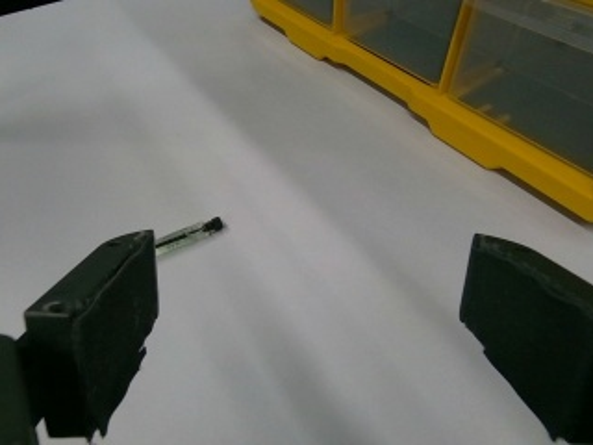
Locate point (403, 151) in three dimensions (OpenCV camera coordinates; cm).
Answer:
(7.7, -5.2, 29.9)

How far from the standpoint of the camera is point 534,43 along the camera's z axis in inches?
9.26

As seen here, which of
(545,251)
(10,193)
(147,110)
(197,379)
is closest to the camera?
(197,379)

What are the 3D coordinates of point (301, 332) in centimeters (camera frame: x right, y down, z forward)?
(0.2, 5.7, 20.9)

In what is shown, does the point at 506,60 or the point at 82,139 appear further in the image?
the point at 82,139

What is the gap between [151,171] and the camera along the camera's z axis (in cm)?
29.4

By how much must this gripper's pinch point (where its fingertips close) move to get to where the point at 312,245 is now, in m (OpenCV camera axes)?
(0.008, 0.008, 0.133)

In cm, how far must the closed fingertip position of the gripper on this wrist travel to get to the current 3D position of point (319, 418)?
10.8

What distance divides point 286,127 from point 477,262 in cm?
25.0

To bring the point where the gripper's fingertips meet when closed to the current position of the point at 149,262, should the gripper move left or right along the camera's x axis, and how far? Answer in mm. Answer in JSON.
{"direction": "left", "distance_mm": 35}

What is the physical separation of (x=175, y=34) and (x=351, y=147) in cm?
26.6

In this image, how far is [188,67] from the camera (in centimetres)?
38.9

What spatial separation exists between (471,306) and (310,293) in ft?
0.440

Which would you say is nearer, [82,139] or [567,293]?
[567,293]

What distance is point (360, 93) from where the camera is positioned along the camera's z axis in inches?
13.75

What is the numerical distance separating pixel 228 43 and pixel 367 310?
329 millimetres

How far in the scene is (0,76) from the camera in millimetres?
387

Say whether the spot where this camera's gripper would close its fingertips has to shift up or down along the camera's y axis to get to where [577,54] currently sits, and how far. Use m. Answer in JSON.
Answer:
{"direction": "up", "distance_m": 0.095}

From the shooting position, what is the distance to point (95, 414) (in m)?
0.066

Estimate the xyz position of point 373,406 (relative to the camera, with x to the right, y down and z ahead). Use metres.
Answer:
(0.035, 0.084, 0.186)

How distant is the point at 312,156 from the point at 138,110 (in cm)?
16.6

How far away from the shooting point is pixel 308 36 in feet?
1.250

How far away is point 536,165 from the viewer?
0.838 ft

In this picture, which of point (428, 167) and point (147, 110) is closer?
point (428, 167)

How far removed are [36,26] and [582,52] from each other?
21.13 inches

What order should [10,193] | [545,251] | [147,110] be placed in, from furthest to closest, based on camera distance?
[147,110] > [10,193] > [545,251]

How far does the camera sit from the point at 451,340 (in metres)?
0.206
